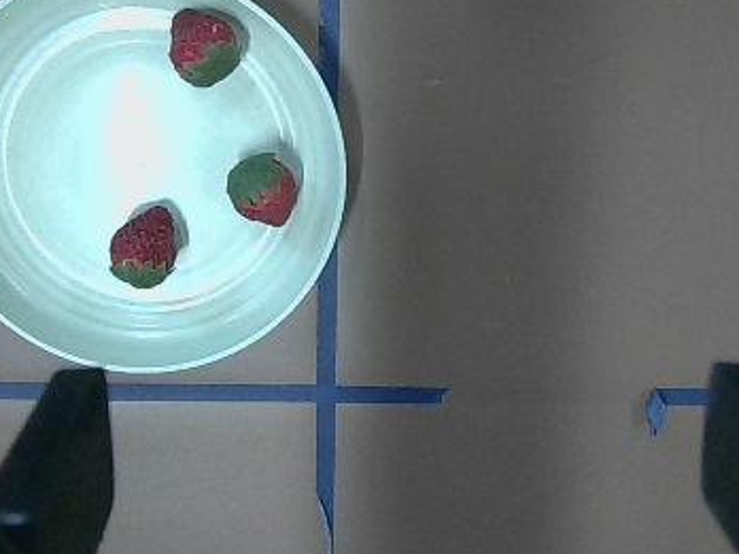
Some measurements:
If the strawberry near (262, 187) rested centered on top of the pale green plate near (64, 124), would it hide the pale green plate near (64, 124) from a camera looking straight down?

No

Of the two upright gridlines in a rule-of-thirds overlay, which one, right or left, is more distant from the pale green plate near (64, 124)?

Right

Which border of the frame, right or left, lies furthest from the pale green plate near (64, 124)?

Right

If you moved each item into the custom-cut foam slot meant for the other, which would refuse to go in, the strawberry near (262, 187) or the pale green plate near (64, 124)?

The pale green plate

